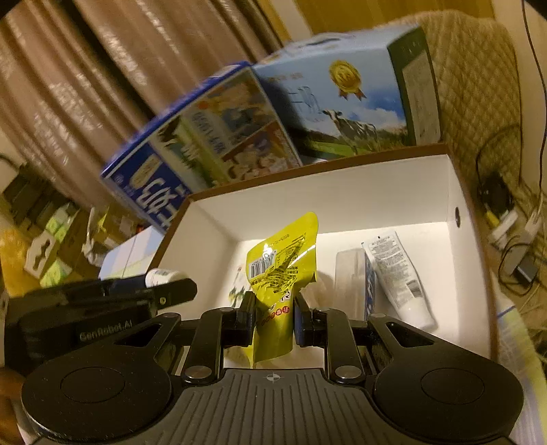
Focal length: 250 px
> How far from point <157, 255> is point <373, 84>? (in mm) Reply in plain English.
Point <373, 84> and point <157, 255> sit about 339 millimetres from each other.
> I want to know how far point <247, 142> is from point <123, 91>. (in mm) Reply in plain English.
The actual distance between point <247, 142> and point <123, 91> is close to 1214 millimetres.
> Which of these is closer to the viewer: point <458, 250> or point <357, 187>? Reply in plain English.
Depth-wise, of point <458, 250> and point <357, 187>, the nearer is point <458, 250>.
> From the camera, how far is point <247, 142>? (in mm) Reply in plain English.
As far as I can tell, point <247, 142> is 389 millimetres from the camera.
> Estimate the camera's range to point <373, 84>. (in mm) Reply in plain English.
Point <373, 84> lies at roughly 243 millimetres from the camera.
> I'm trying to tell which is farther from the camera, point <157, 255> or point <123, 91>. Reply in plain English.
In this photo, of point <157, 255> and point <123, 91>, the more distant one is point <123, 91>.
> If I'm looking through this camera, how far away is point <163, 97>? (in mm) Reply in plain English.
The camera is separated from point <163, 97> by 1139 millimetres.
